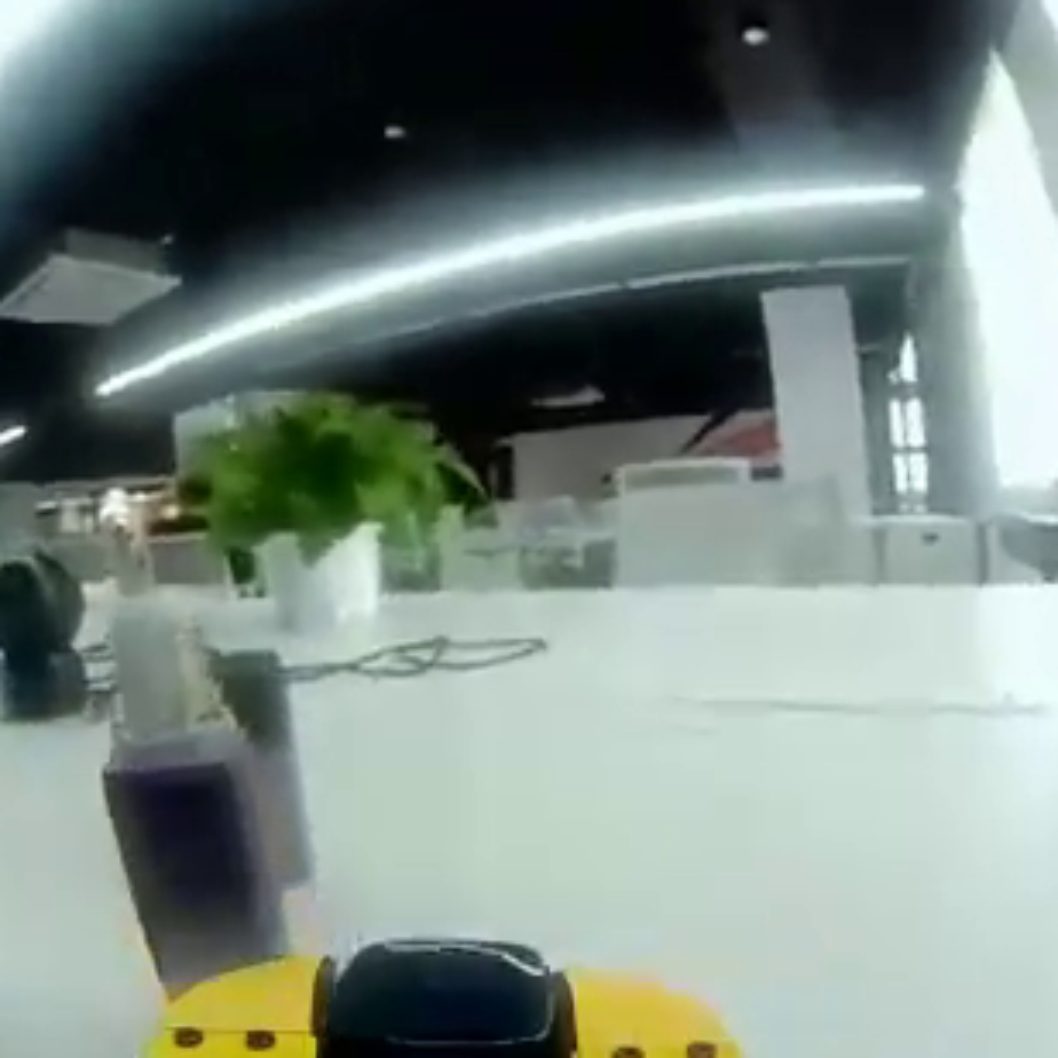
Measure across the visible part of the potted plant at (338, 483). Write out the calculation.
Physical size ≈ 27.2 cm
Edge pixels: (253, 556), (416, 419)
Apparent size = √((416 − 253)² + (556 − 419)²) = 213 px
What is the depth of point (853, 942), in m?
0.178
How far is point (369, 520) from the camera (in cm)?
87.2
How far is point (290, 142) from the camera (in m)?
2.640
